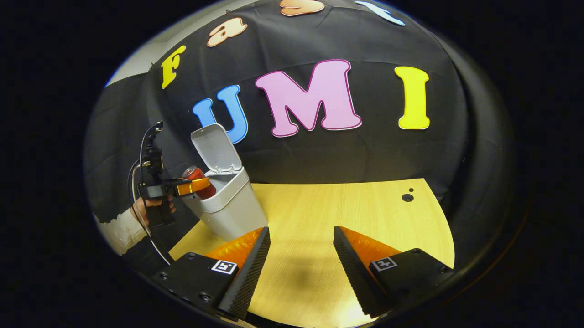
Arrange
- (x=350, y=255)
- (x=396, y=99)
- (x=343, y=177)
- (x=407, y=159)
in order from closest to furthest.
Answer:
(x=350, y=255)
(x=396, y=99)
(x=407, y=159)
(x=343, y=177)

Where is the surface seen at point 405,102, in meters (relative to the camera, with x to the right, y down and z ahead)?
(0.426, -0.282, 0.377)

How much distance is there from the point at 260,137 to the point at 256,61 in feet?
1.35

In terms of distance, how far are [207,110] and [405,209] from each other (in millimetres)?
1074

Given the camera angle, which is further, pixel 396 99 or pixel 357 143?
pixel 357 143

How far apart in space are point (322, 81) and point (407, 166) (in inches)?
22.73

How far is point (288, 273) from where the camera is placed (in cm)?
35.3

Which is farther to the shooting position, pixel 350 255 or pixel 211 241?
pixel 211 241

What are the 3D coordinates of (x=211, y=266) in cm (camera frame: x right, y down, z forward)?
(-5.3, 7.2, 6.1)

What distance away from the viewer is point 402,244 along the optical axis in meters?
0.33

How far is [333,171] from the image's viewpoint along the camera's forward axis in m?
0.69

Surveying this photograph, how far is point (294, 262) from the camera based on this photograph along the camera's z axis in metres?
0.39

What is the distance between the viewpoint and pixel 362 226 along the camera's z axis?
0.46m

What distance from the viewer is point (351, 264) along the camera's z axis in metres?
0.08

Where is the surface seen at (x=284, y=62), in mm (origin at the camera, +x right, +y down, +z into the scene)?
(-33, -457, 417)

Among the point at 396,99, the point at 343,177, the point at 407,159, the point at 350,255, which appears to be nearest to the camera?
the point at 350,255

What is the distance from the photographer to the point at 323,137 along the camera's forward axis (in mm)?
594

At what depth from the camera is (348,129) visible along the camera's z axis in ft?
1.76

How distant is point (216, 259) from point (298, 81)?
0.60 m

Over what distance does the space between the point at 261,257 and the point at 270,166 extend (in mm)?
666

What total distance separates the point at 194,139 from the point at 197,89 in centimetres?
34.4

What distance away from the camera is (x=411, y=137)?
0.45 metres

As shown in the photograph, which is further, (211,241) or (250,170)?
(250,170)
